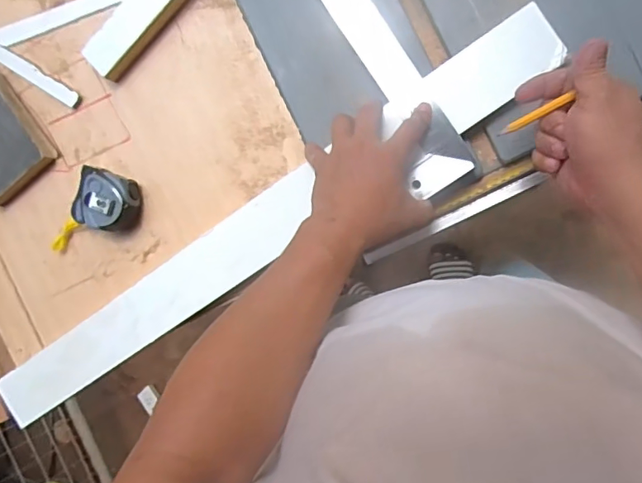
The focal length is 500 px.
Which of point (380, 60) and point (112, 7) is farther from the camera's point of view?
point (112, 7)

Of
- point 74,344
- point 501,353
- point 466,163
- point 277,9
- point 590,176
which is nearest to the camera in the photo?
point 501,353

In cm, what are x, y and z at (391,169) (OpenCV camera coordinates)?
(6.2, -6.3, 44.5)

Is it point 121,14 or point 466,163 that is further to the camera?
point 121,14

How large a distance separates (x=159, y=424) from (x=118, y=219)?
1.005 feet

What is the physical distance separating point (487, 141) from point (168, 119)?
346 mm

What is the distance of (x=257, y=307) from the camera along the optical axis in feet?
1.279

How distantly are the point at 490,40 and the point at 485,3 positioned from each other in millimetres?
42

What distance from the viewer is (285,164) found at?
1.812 feet

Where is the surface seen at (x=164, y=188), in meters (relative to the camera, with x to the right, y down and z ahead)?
(-0.176, -0.059, 0.577)

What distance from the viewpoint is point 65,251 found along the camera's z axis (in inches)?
23.68

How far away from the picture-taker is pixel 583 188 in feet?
1.315

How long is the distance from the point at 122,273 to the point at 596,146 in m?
0.504

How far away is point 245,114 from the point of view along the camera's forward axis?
21.84 inches

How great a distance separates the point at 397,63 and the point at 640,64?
229 millimetres

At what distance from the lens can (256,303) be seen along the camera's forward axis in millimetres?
393

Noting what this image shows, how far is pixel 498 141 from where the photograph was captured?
1.669 feet

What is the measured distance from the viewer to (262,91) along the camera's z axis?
0.549 meters

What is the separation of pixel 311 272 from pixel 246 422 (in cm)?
12.4

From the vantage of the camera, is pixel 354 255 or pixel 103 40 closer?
pixel 354 255

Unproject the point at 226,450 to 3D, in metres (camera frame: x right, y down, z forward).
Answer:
(-0.060, 0.134, 0.321)

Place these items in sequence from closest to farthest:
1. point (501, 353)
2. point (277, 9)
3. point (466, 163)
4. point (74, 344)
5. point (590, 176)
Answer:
point (501, 353), point (590, 176), point (466, 163), point (277, 9), point (74, 344)

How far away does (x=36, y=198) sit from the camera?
0.608 meters
